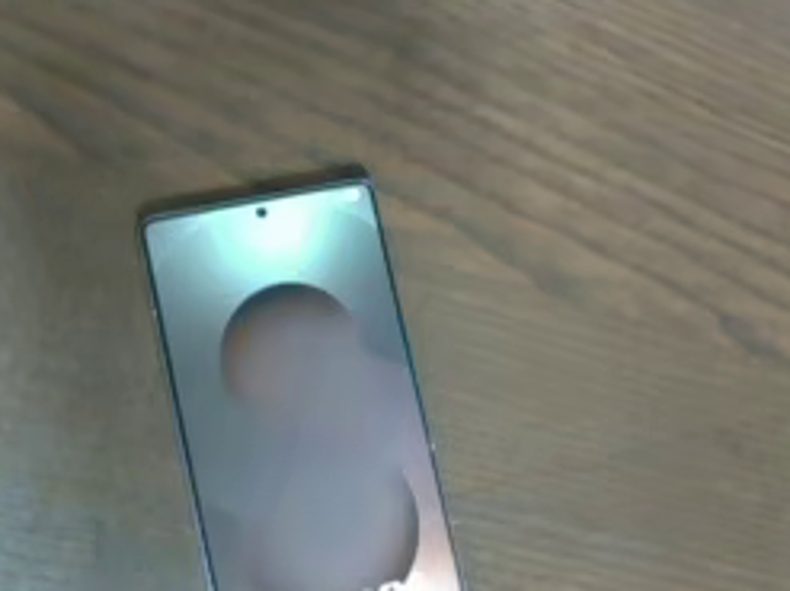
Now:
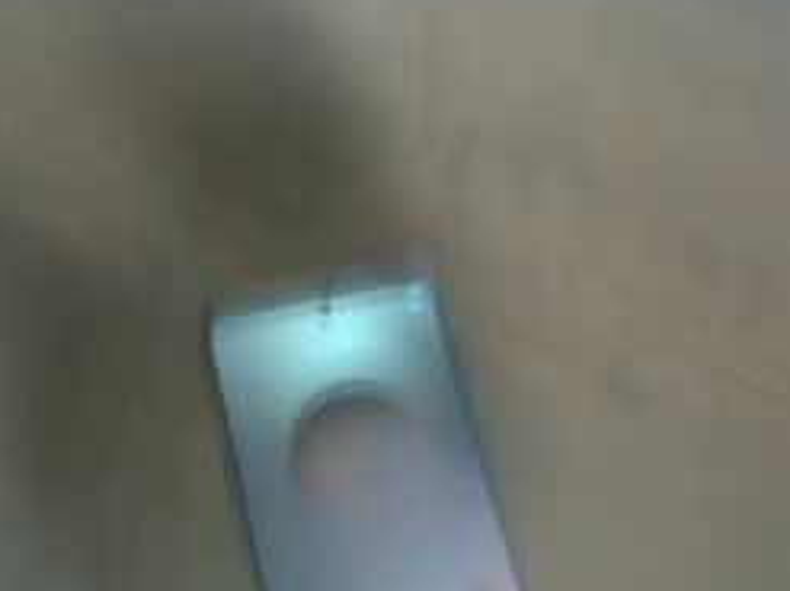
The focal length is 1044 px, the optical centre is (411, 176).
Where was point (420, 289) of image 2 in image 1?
[359, 192]
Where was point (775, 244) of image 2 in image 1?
[721, 144]
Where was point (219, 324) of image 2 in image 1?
[154, 226]
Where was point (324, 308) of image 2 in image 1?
[261, 210]
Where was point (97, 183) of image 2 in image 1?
[34, 73]
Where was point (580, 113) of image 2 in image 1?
[538, 2]
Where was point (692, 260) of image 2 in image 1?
[636, 159]
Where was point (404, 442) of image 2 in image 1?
[335, 342]
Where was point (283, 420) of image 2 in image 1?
[217, 320]
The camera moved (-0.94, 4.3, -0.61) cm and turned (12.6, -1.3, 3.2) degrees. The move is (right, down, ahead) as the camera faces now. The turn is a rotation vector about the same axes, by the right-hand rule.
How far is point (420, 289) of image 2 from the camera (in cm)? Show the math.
In image 1: (359, 192)
Lens distortion: small
Without the rotation = (359, 192) rotated by (-12.6, 1.3, -3.2) degrees = (389, 428)
Parallax in y = 428 - 289 = 139 px
Pixels from centre = 428 - 176 = 252 px
Depth = (focal length * move down - pixels from centre * move ahead) / parallax = (1044 * 4.3 - 252 * (-0.61)) / 139 = (4489.2 - (-153.72)) / 139 = 4642.92 / 139 = 33.4 cm
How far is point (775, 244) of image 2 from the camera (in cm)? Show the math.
In image 1: (721, 144)
Lens distortion: small
Without the rotation = (721, 144) rotated by (-12.6, 1.3, -3.2) degrees = (756, 358)
Parallax in y = 358 - 244 = 114 px
Pixels from centre = 358 - 176 = 182 px
Depth = (focal length * move down - pixels from centre * move ahead) / parallax = (1044 * 4.3 - 182 * (-0.61)) / 114 = (4489.2 - (-111.02)) / 114 = 4600.22 / 114 = 40.4 cm
